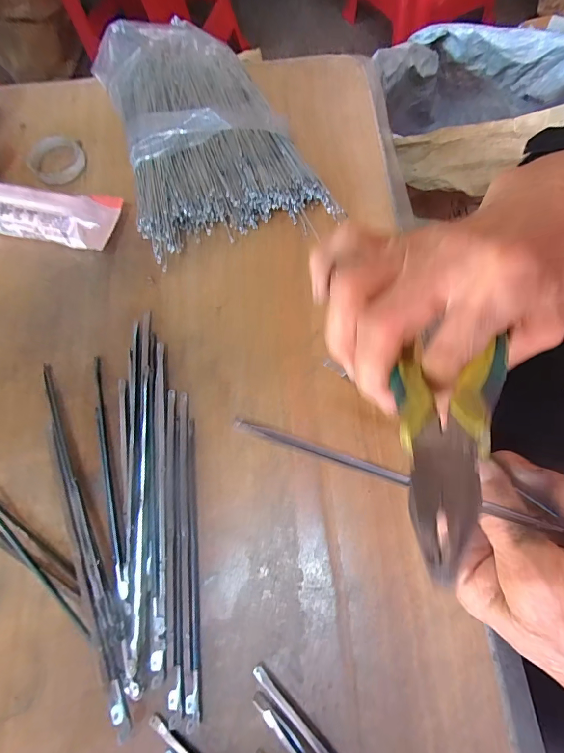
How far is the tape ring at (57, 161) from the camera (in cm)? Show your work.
Opposite edges: (27, 161), (87, 161)
Actual span ≈ 5.4 cm
Apparent span = 87 - 27 = 60 px
Focal length ≈ 360 px
Distance from the camera = focal length · actual span / apparent span = 360 · 5.4 / 60 = 32.4 cm
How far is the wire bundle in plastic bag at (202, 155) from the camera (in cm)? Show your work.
Opposite edges: (178, 18), (240, 232)
Actual span ≈ 19.5 cm
Apparent span = √((240 - 178)² + (232 - 18)²) = 223 px
Distance from the camera = focal length · actual span / apparent span = 360 · 19.5 / 223 = 31.5 cm
